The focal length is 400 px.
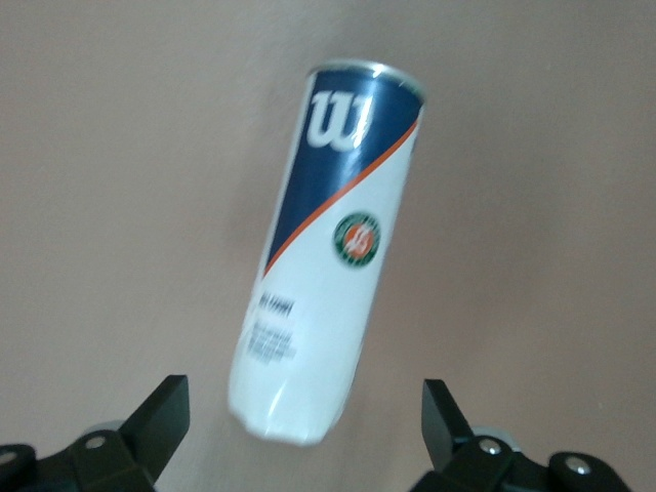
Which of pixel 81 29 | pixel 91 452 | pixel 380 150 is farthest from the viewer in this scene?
pixel 81 29

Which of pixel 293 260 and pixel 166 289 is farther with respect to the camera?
pixel 166 289

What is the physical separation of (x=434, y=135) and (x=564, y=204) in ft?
0.384

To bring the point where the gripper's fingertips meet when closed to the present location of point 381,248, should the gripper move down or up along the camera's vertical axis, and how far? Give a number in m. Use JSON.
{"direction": "up", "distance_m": 0.063}

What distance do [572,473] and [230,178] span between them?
242 millimetres

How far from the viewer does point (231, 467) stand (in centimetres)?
27.8

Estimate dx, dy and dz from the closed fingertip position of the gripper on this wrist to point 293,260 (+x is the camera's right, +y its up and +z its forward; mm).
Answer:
(-10, 57, 47)

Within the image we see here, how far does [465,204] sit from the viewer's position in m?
0.296

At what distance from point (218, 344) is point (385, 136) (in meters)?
0.177

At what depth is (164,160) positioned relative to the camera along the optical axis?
266mm

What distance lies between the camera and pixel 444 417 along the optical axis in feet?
0.398

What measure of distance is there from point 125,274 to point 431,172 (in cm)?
22.5

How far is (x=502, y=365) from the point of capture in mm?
302

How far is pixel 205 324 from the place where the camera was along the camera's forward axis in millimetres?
273

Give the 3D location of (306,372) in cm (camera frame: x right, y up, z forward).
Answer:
(-1.3, -6.5, 21.0)

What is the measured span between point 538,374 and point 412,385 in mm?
102

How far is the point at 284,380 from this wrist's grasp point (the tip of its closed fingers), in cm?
4.8

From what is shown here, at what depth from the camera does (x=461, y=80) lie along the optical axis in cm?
29.3

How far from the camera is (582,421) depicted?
0.312 metres

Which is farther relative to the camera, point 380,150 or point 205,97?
point 205,97

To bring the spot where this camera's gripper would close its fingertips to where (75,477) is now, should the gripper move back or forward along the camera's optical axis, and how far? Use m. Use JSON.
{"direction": "back", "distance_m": 0.072}

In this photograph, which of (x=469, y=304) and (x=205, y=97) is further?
(x=469, y=304)

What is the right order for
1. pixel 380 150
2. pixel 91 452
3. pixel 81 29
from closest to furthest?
pixel 91 452 → pixel 380 150 → pixel 81 29

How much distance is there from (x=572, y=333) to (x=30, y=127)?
414 mm

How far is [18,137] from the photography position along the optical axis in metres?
0.254

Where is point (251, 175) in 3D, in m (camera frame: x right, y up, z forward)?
(-0.055, 0.052, 0.274)

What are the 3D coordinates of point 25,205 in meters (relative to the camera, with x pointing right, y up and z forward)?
(-0.199, 0.029, 0.255)
